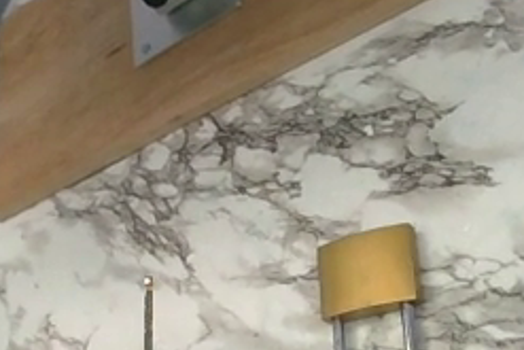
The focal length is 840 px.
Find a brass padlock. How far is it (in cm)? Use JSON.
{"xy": [370, 272], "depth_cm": 45.9}
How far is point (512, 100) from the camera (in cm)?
45.6
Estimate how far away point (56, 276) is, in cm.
64.8
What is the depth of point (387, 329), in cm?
45.8
